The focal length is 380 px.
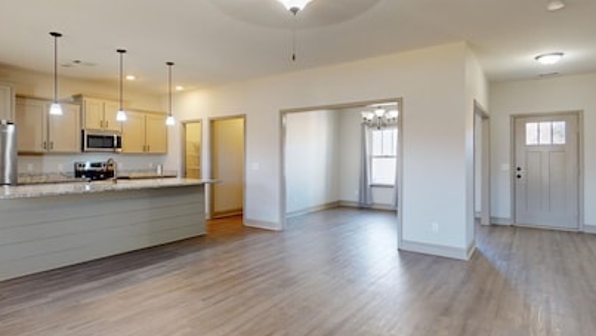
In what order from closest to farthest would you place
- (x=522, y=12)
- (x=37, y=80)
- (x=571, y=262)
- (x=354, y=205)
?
(x=522, y=12)
(x=571, y=262)
(x=37, y=80)
(x=354, y=205)

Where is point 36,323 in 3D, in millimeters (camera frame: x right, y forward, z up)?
(-2027, 2792, -1197)

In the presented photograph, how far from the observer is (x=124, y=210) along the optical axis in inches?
192

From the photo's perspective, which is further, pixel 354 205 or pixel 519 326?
pixel 354 205

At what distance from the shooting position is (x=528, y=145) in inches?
286

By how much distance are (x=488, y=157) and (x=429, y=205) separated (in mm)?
3066

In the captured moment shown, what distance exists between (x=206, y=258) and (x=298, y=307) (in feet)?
6.15

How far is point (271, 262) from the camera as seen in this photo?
4.62 metres

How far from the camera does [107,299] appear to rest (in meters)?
3.30

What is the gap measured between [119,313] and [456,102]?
14.4ft

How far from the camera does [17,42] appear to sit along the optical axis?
4.43m

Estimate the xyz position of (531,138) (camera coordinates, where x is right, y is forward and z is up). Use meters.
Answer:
(4.25, 7.25, 0.55)

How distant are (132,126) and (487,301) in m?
6.59

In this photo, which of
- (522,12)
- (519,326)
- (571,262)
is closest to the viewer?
(519,326)

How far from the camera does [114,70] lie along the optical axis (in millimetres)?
5974

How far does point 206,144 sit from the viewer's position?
298 inches

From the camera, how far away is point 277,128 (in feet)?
21.7

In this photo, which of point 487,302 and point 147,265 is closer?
point 487,302

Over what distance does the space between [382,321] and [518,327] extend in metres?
1.01

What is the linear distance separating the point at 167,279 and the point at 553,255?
4909 mm

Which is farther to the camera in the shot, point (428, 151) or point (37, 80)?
point (37, 80)

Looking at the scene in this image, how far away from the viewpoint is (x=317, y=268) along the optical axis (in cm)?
443

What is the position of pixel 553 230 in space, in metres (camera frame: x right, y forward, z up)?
(4.44, 6.99, -1.08)
